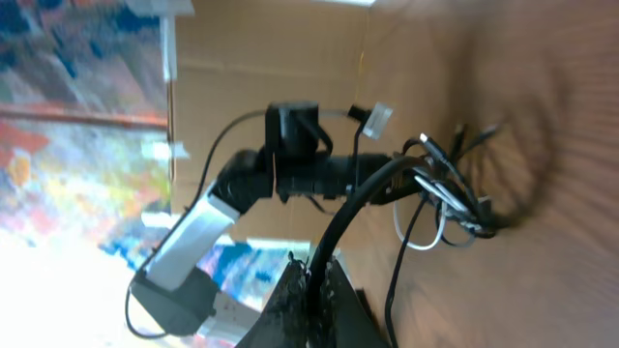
Prompt: From where this photo was taken, how far away is point column 130, row 50, in cm? Leave out the unit.
Response: 97.3

Prompt: Please tell me the depth of point column 322, row 101 as seen from the camera. Use cm. Leave out the unit.
Response: 101.7

Prompt: Depth reading at point column 503, row 147, in cm? Leave out the unit.
Response: 31.8

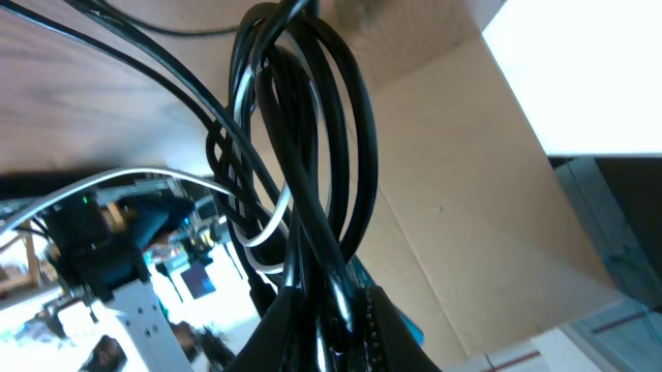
Prompt: From where this photo was taken, how far away is point column 523, row 345, in cm? Leave out the unit.
Response: 271.0

Prompt: Please tell me the depth of point column 378, row 253 as seen from the camera. Use cm. Leave out the unit.
Response: 93.2

Prompt: Depth reading at point column 448, row 251, in cm? Leave out the unit.
Response: 89.7

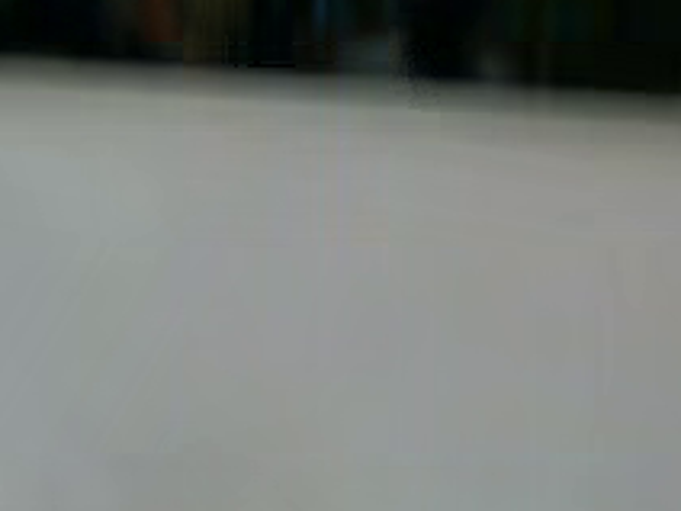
Prompt: From where this photo was taken, how far away is point column 547, row 255, in cm? Leave out the unit.
Response: 63.4

Prompt: Please tell me the depth of point column 669, row 380 as seen from the camera. Use cm. Leave out the unit.
Response: 63.7

Prompt: Depth reading at point column 586, row 319, in cm? Leave out the unit.
Response: 63.7

